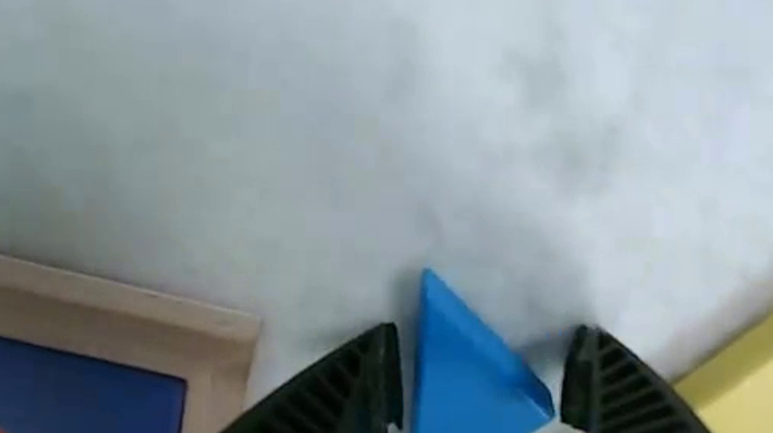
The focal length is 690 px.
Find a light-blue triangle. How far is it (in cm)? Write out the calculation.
Pixel: (459, 409)
Edges: (411, 388), (552, 394)
Span in the image = sqrt((552 - 411)^2 + (394 - 388)^2) = 141 px
True span ≈ 2.4 cm
Depth = focal length * true span / span in the image = 690 * 2.4 / 141 = 11.7 cm
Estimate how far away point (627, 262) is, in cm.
11.2
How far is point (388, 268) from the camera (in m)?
0.113
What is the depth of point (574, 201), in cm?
10.7
